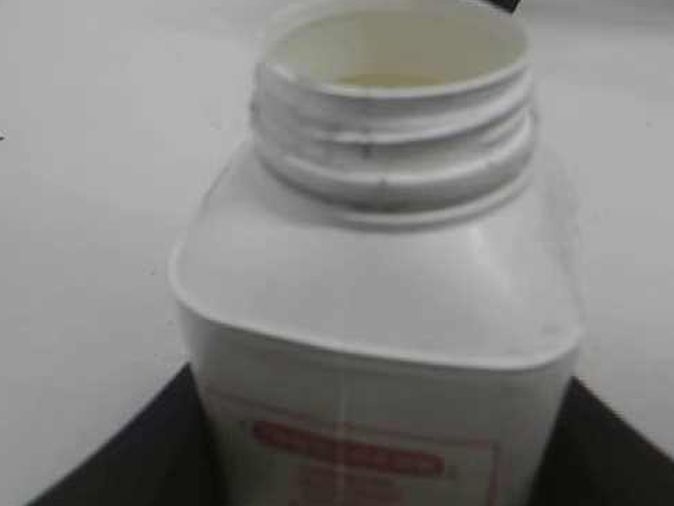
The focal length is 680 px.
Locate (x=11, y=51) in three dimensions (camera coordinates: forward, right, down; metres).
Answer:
(0.342, -0.161, -0.100)

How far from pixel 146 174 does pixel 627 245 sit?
184 mm

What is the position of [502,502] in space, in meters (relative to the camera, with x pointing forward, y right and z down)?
(0.095, 0.022, 0.033)

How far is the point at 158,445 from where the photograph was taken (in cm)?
9.0

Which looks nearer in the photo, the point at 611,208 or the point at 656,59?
the point at 611,208

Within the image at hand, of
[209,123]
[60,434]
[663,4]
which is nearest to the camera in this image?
[60,434]

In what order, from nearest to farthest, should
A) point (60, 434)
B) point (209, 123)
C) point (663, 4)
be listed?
1. point (60, 434)
2. point (209, 123)
3. point (663, 4)

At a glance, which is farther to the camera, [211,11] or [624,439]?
[211,11]

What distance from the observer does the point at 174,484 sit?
8.9 cm

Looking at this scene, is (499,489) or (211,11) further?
(211,11)

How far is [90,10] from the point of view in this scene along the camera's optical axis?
14.97 inches

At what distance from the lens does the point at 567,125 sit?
0.984ft

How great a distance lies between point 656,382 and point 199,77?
0.242m

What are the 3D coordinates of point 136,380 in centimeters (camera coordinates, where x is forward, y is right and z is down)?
(20.4, -5.8, 3.7)

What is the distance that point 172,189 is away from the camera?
0.268 metres

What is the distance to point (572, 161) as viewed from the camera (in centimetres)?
27.9

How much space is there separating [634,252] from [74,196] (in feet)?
0.673

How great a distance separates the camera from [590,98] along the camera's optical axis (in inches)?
12.67

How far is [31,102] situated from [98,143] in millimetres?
47

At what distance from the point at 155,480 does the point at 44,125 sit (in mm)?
249

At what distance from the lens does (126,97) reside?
0.316 meters

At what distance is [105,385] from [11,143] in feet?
0.443

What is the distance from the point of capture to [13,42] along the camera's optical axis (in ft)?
1.143
